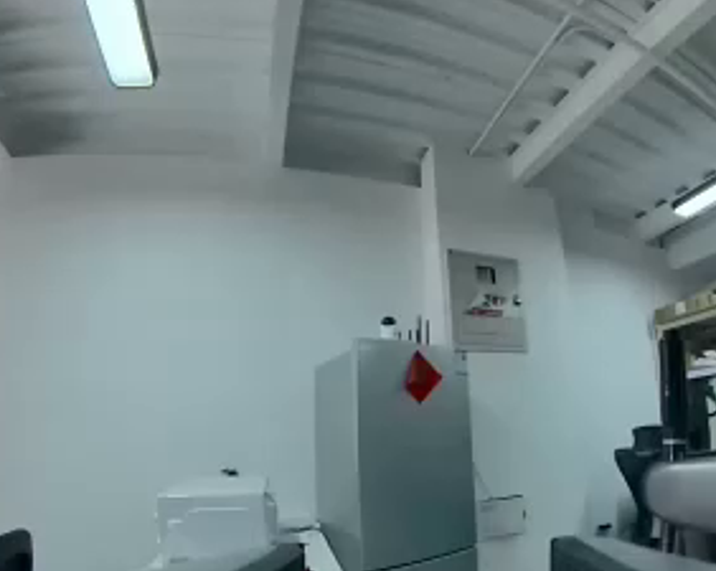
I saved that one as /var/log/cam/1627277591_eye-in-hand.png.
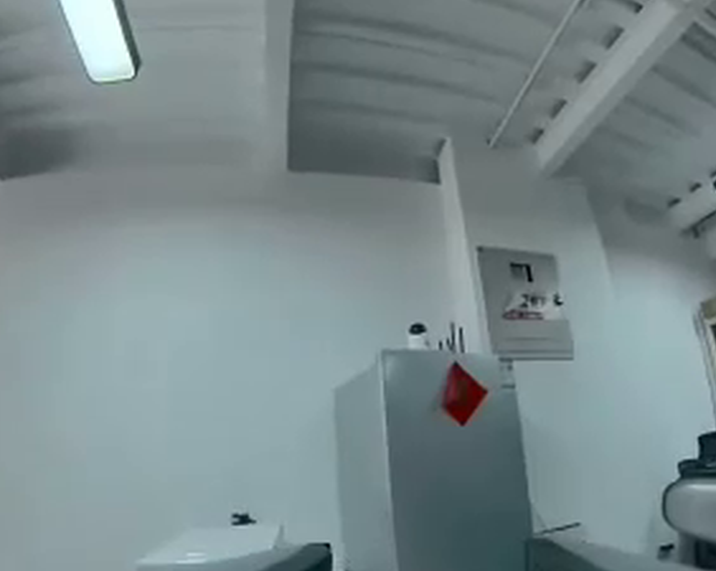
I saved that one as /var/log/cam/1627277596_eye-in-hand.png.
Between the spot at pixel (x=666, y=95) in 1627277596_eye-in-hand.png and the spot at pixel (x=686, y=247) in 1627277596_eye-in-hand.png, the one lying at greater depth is the spot at pixel (x=686, y=247) in 1627277596_eye-in-hand.png.
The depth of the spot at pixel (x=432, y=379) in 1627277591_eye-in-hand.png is 137 cm.
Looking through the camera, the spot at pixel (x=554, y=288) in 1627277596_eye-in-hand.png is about 167 cm away.
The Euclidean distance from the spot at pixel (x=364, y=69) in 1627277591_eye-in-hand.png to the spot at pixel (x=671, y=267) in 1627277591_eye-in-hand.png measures 282 cm.
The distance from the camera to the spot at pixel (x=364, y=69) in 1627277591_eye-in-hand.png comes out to 182 cm.
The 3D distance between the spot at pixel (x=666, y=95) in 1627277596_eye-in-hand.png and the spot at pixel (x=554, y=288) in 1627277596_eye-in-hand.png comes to 122 cm.
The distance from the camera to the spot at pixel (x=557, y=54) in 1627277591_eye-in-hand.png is 157 cm.
